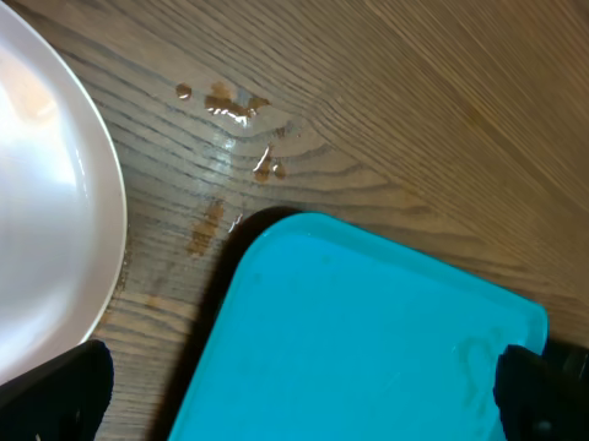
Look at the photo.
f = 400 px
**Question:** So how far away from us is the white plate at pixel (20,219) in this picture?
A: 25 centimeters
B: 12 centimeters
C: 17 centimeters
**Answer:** C

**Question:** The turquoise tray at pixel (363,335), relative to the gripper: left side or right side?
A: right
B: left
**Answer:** A

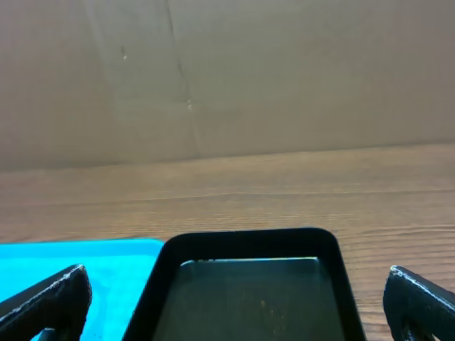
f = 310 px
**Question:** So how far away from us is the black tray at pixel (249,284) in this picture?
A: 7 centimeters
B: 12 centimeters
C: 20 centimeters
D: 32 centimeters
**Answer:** D

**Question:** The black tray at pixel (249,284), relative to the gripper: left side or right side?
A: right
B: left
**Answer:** A

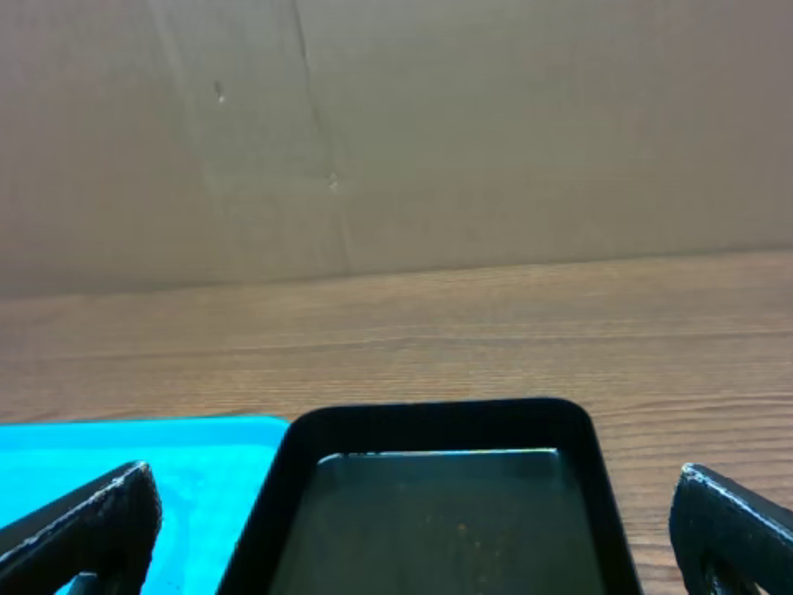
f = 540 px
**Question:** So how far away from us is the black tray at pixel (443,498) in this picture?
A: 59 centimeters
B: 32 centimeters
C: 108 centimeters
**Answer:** B

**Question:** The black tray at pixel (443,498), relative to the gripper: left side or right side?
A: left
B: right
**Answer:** B

